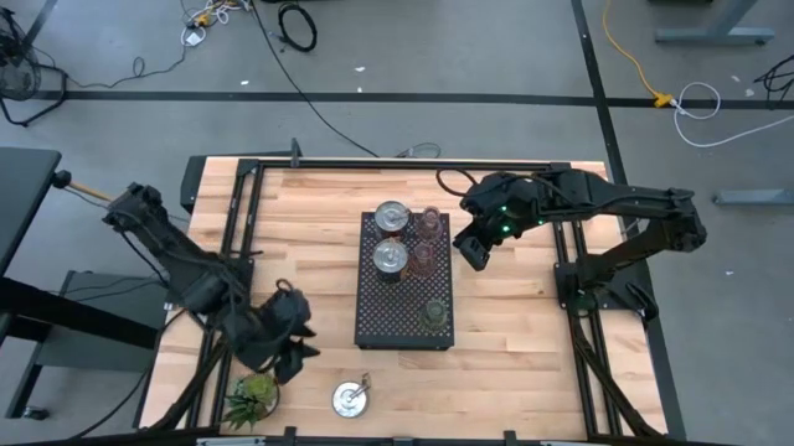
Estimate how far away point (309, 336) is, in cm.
77.6
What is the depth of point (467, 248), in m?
0.659
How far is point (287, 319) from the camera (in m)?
0.661
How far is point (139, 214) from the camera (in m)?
0.635
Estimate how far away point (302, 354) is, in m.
0.665
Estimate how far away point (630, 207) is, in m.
0.602
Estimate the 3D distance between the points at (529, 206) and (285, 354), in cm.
46.0
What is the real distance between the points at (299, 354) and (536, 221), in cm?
45.0
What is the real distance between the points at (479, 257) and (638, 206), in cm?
25.2
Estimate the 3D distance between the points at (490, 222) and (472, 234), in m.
0.040
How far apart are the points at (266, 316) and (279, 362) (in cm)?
7.9
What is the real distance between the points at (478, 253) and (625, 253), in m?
0.359
